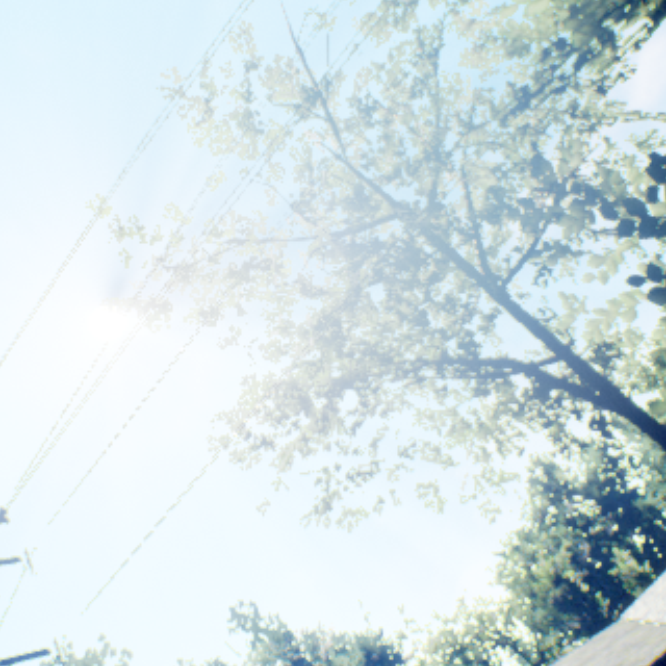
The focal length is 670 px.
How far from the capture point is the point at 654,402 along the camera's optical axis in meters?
1.81

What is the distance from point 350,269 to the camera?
19.6 meters

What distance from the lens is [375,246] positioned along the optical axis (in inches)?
784

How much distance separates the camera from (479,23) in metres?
21.0

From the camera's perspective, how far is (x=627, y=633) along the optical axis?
3194 centimetres

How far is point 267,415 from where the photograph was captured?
87.0 ft

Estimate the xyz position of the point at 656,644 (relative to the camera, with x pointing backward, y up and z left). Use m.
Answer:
(-27.85, -11.12, -11.55)

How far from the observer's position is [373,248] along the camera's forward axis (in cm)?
1984

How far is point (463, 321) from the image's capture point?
25.0 metres

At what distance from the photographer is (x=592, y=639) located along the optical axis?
110 feet
